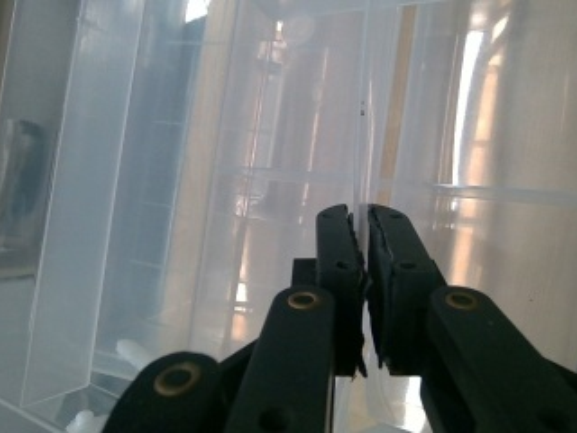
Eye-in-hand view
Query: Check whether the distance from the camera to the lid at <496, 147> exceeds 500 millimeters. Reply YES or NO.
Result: NO.
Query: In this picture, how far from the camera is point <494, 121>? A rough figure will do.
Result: About 255 millimeters.
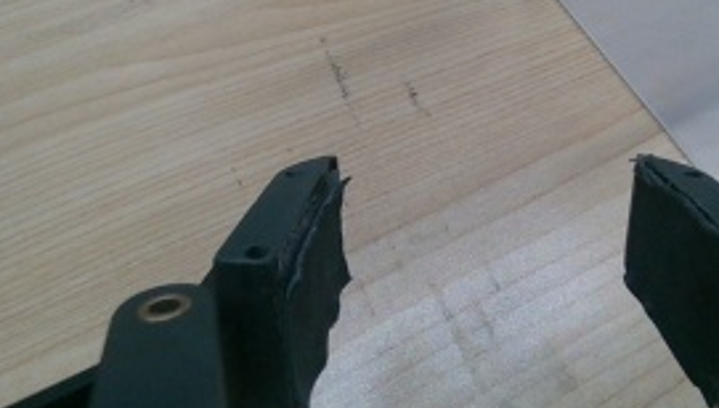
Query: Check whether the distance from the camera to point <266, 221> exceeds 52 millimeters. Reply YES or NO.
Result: YES.
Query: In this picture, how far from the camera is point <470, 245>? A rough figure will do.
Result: About 170 millimeters.
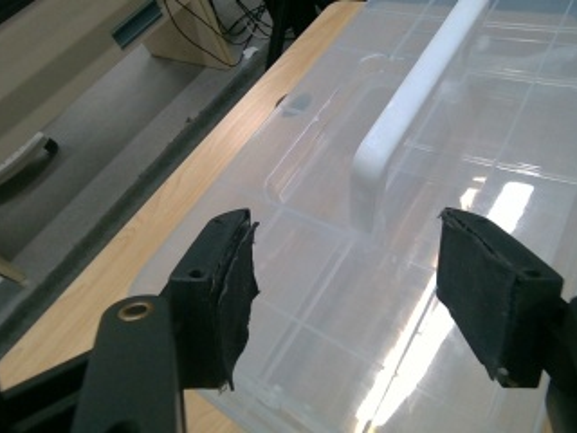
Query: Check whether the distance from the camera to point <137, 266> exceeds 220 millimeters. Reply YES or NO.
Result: YES.
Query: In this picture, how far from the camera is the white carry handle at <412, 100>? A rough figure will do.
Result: About 155 millimeters.
